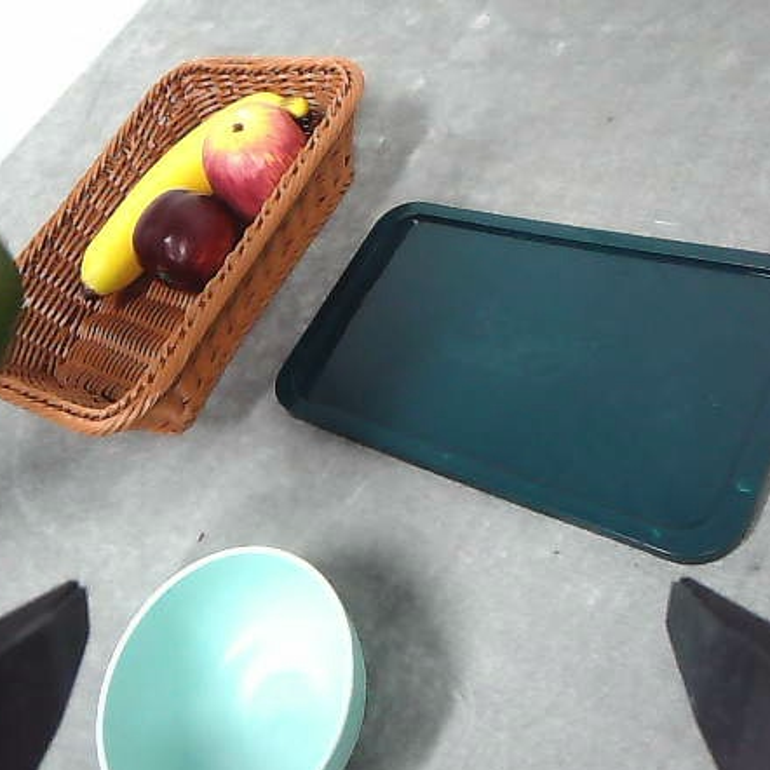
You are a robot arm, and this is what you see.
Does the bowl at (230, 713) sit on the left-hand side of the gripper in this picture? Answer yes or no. Yes.
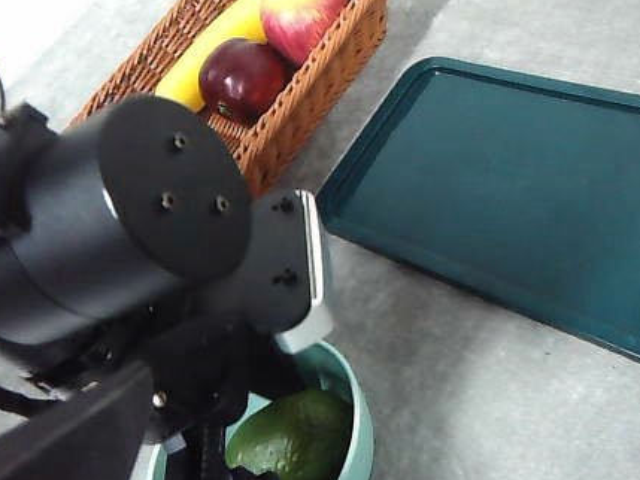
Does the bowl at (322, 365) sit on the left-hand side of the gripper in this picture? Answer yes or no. Yes.
